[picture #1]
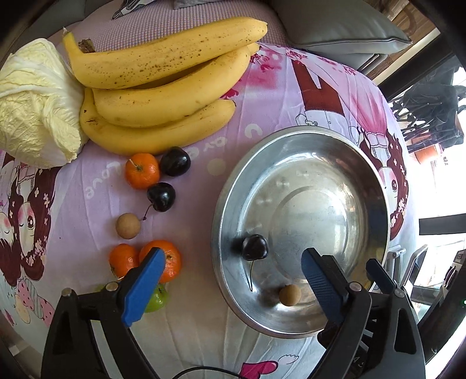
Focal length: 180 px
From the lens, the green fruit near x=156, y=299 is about 138 millimeters away.
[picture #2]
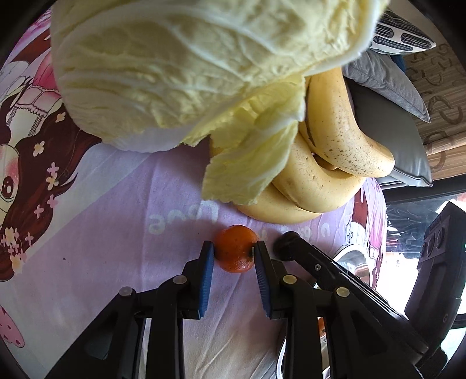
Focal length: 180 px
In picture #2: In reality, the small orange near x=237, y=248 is 25 millimeters wide.
